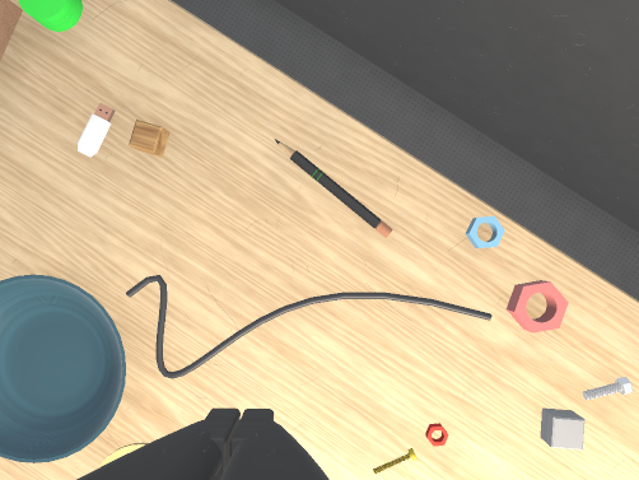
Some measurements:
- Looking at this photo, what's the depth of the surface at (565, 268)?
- 44.4 cm
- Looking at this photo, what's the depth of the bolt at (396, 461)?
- 43.9 cm
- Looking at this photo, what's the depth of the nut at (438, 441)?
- 43.9 cm
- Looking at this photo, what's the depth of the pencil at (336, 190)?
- 44.1 cm
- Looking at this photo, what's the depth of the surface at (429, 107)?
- 129.9 cm
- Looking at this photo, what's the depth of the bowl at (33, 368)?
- 45.1 cm
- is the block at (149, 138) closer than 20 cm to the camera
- nope
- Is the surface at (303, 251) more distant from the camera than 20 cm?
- yep
